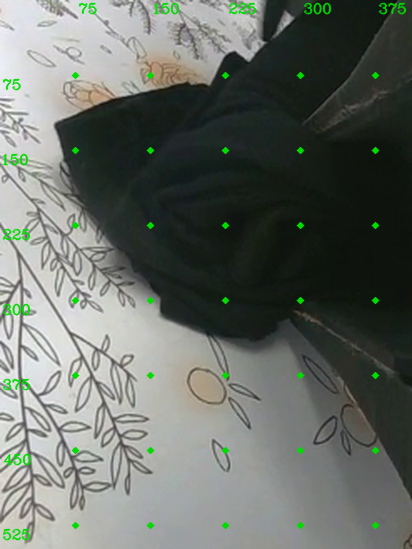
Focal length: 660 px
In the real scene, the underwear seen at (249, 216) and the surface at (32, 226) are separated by 46 millimetres, point to point.
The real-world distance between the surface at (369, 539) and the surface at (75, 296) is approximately 72 millimetres.
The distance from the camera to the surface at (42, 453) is 107 millimetres.
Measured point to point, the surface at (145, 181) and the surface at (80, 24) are 93 millimetres apart.
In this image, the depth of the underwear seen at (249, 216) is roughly 135 millimetres.
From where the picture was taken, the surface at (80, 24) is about 207 millimetres away.
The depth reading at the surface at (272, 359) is 145 millimetres.
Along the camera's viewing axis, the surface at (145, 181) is 142 millimetres out.
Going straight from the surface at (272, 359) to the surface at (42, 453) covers 56 millimetres.
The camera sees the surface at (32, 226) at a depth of 138 millimetres.
